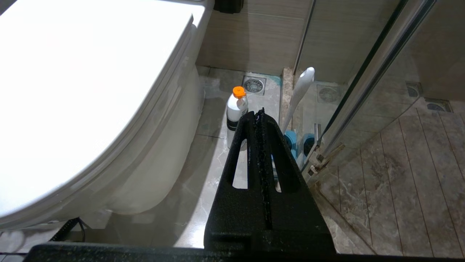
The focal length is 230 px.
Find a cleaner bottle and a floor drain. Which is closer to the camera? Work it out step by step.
Cleaner bottle: at (238, 103), depth ~ 63.5 cm
Floor drain: at (252, 83), depth ~ 99.5 cm
Compare the depths: 63.5 < 99.5
Closer to the camera: cleaner bottle
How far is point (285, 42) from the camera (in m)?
0.882
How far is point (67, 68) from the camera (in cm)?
41.4
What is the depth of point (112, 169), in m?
0.361
